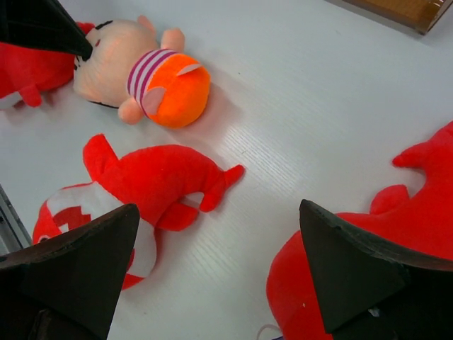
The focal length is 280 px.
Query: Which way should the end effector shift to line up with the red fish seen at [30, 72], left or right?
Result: Left!
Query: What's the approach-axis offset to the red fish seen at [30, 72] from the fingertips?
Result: 28.1 cm ahead.
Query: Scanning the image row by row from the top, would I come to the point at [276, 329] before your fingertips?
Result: No.
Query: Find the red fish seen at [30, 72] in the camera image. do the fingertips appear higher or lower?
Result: The fingertips are lower in the camera image.
